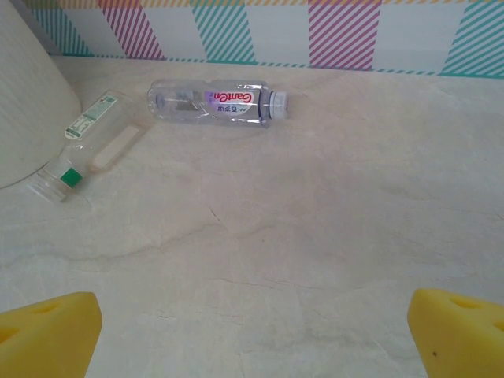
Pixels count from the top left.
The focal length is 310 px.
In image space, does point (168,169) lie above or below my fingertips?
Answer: Above
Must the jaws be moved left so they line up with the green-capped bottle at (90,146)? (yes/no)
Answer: Yes
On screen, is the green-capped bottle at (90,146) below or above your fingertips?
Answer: Above
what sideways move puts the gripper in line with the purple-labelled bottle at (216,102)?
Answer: Left 1.6 inches
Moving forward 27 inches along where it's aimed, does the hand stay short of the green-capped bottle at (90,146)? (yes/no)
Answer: No
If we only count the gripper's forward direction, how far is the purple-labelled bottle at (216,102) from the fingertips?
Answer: 12.1 inches
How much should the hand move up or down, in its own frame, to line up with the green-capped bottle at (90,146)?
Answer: Down 1.8 inches
